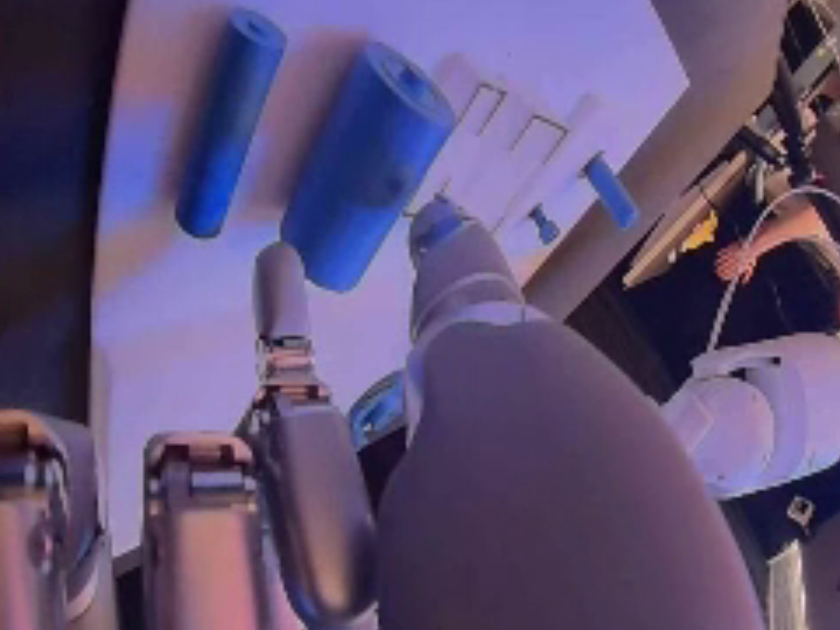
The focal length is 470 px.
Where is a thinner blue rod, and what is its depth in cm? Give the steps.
Position in the image: (229, 120)
Endpoints: (189, 229), (261, 17)
Size in pixels = sqrt((261 - 189)^2 + (229 - 17)^2) = 224 px
Actual size: about 4.7 cm
Depth = focal length * actual size / size in pixels = 470 * 4.7 / 224 = 9.9 cm
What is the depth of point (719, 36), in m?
0.26
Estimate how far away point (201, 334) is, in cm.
17.9
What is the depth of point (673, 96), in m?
0.29
